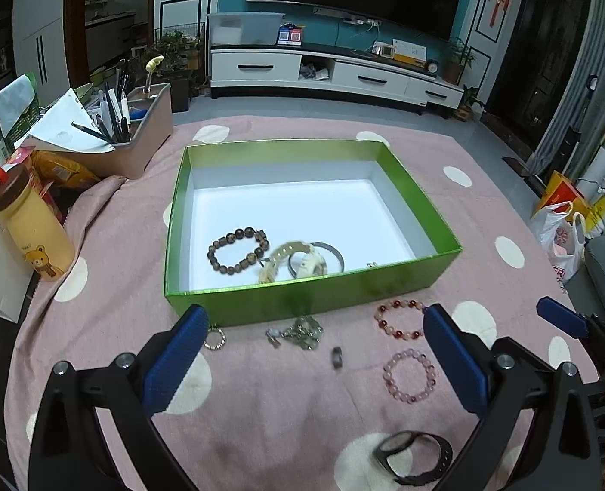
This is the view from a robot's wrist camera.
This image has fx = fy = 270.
**how far is it the spot at (399, 49) to the spot at (464, 163)
A: 183.0 cm B: 87.2 cm**
A

**how far is it the spot at (483, 47) to the spot at (294, 417)
A: 211.2 cm B: 296.0 cm C: 415.0 cm**
B

**how far is it the spot at (93, 224) to the spot at (208, 346)
A: 43.2 cm B: 75.4 cm C: 24.7 cm D: 131.7 cm**
C

**From where this photo was taken, how far away is the spot at (240, 237)?
A: 5.8 cm B: 30.0 cm C: 17.4 cm D: 10.1 cm**
B

**The spot at (399, 49) or the spot at (294, 417), farther from camera?
A: the spot at (294, 417) B: the spot at (399, 49)**
B

**How far away does the spot at (464, 163) sit from the point where this was shot?
A: 51.8 cm B: 32.0 cm**
A

**Depth reading at the spot at (208, 346)?
A: 14.5 cm B: 33.4 cm C: 50.8 cm D: 22.0 cm**
D

**Between the spot at (93, 224) and the spot at (483, 47), what's closest to the camera?
A: the spot at (483, 47) B: the spot at (93, 224)**
B

